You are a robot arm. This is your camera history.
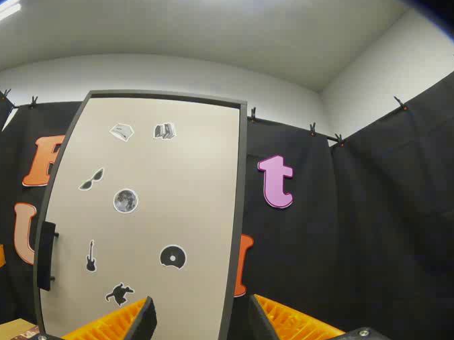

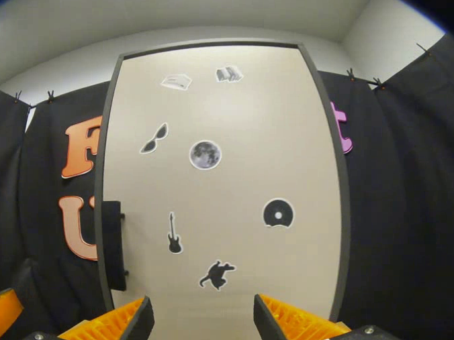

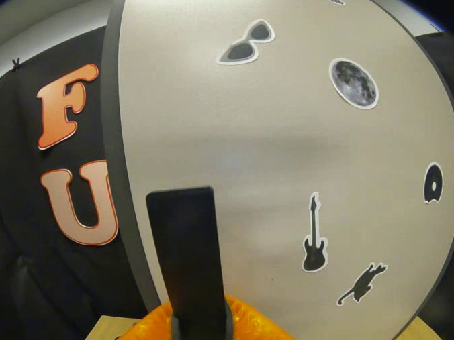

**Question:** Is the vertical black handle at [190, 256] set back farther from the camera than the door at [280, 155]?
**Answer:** No.

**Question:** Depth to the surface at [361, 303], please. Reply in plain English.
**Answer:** Looks like 14.2 centimetres.

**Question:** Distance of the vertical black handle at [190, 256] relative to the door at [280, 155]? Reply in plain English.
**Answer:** Roughly 8.5 centimetres in a straight line.

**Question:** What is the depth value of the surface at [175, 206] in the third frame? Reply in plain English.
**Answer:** Maybe 8.9 centimetres.

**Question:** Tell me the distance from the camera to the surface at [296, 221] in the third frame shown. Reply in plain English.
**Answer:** 13.2 centimetres.

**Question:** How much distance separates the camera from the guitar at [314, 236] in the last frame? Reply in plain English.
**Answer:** Roughly 13.4 centimetres.

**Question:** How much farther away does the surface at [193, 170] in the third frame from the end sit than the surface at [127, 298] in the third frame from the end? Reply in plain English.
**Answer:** The gap is 13.3 centimetres.

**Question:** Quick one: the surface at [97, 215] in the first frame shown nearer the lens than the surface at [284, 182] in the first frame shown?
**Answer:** Yes.

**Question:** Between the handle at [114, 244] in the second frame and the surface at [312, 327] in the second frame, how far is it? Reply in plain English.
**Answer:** It's about 27.1 centimetres.

